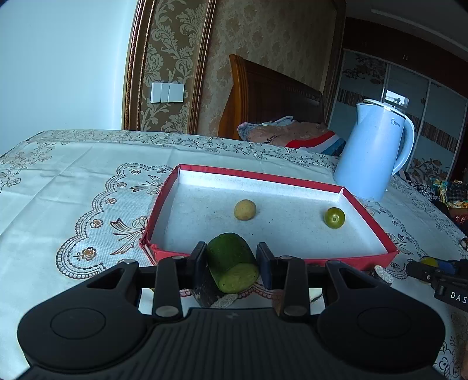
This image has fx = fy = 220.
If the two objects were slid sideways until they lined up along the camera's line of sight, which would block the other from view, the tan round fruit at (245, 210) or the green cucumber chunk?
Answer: The green cucumber chunk.
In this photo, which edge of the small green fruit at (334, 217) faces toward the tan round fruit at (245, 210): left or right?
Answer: Left.
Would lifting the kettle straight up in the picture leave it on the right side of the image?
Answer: Yes.
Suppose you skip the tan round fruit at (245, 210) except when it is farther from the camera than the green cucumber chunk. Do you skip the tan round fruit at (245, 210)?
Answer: No.
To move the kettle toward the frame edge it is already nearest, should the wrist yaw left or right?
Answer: Left.
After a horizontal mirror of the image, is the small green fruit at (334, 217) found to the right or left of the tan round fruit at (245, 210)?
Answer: Left.
